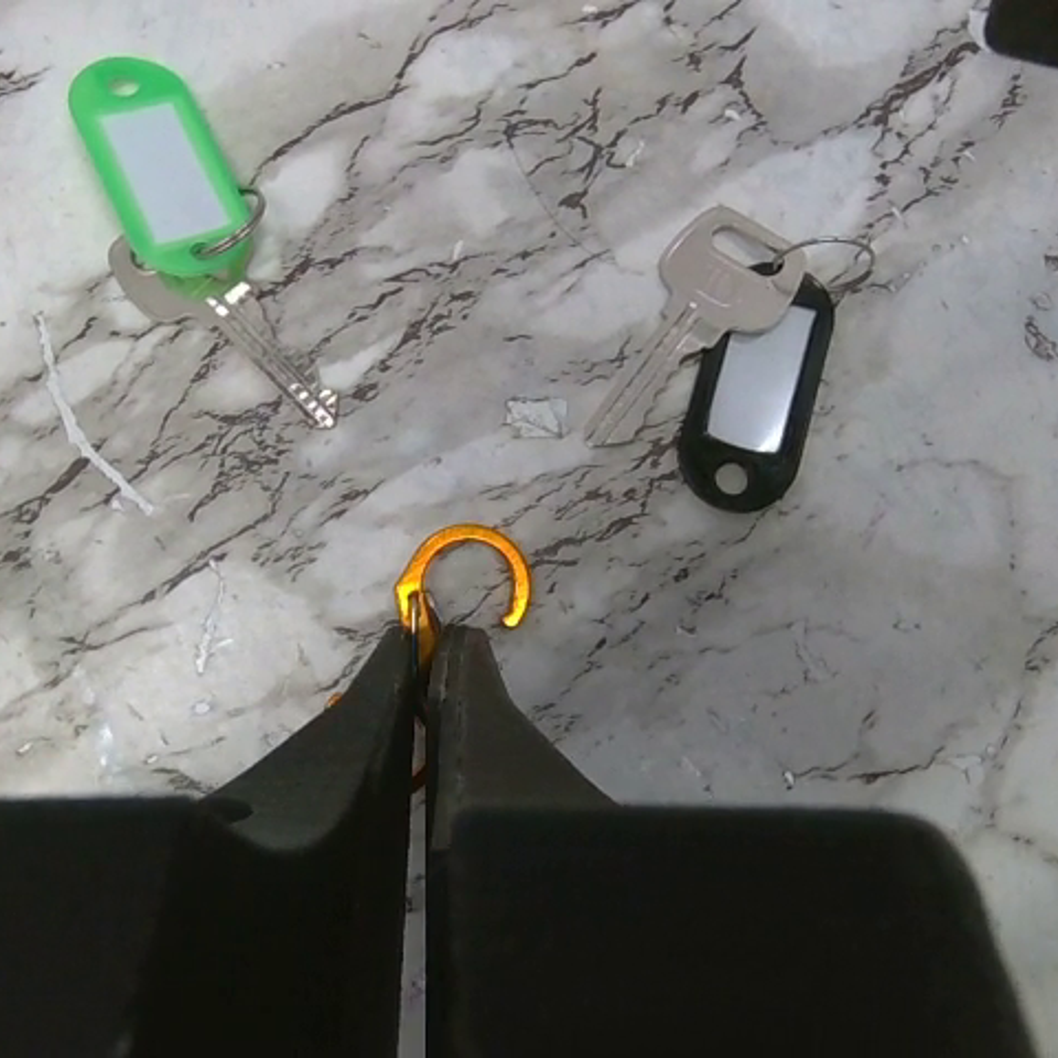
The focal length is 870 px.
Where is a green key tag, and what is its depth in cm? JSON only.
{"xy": [188, 219], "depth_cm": 15.4}
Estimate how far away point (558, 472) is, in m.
0.159
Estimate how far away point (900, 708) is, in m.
0.156
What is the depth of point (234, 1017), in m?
0.039
